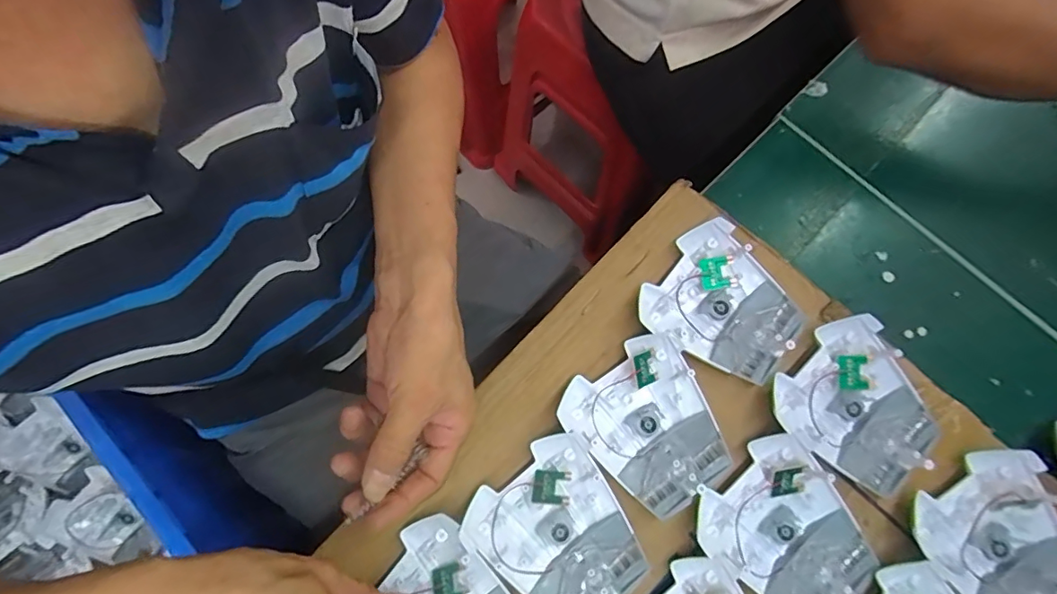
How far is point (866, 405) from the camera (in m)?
0.34
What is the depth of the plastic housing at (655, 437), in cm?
35.5
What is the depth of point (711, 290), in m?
0.37
